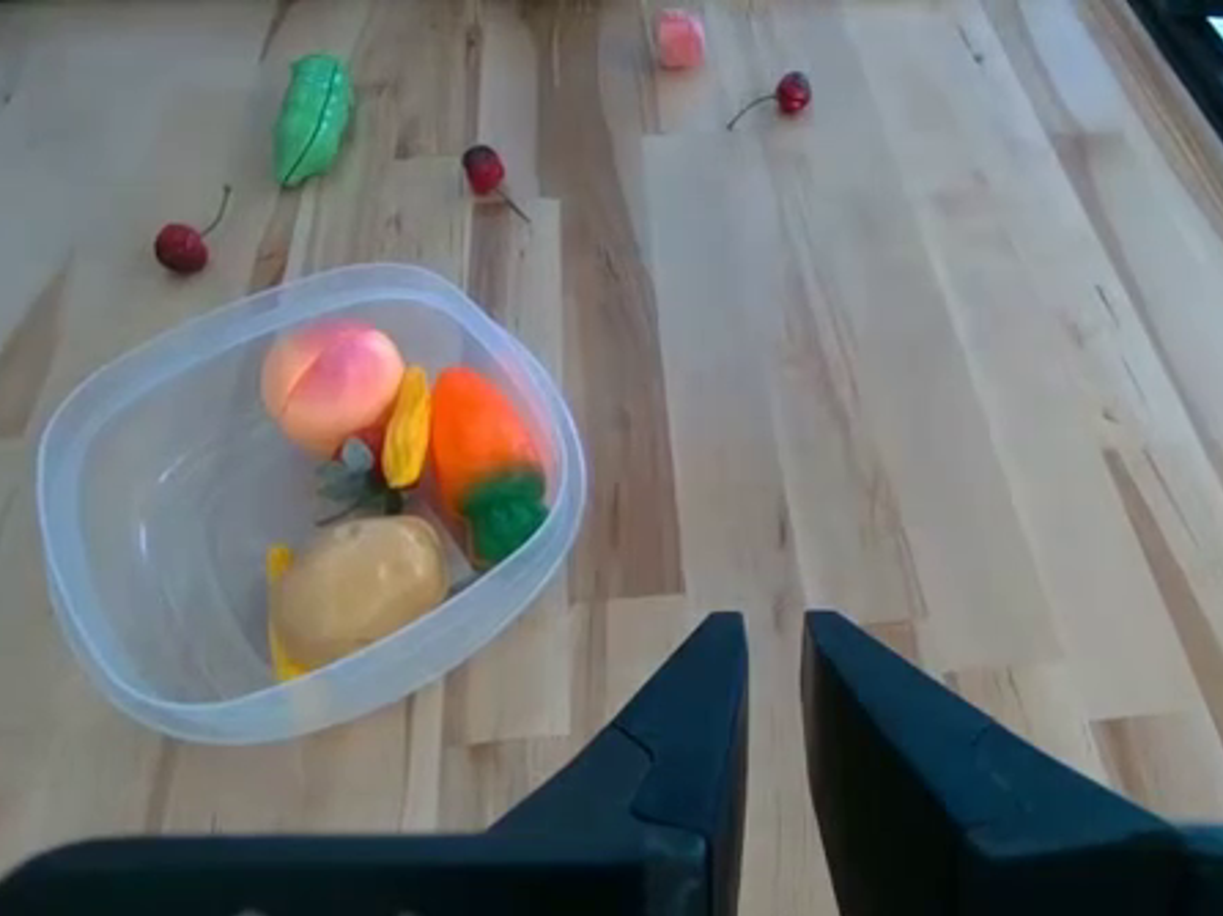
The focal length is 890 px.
Advising a photographer using on-camera flash on two matching objects: which risks being overexposed, the peach-coloured ball at pixel (333, 366) or the pink ball at pixel (686, 45)?

the peach-coloured ball

Of the peach-coloured ball at pixel (333, 366) or the pink ball at pixel (686, 45), which would a left-moving sweep hit last?

the peach-coloured ball

If a laser dot intended for the pink ball at pixel (686, 45) fell on the peach-coloured ball at pixel (333, 366), would the dot be off to the right or left of where it should be?

left

